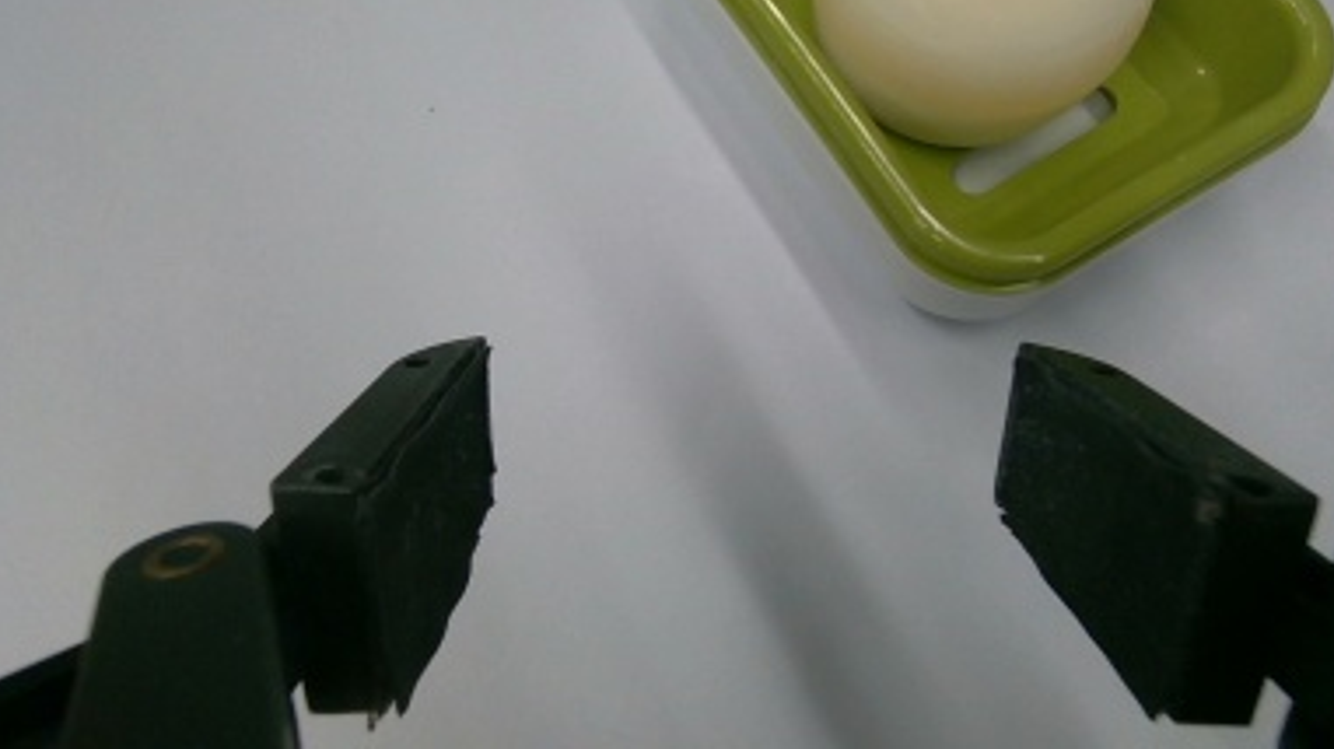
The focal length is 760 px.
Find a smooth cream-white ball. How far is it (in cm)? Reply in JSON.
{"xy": [985, 5], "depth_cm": 13.6}
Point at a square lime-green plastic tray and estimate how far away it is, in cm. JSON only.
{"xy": [1216, 89], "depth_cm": 16.0}
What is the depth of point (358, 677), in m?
0.068
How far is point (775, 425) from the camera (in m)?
0.169
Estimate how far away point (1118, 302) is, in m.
0.168
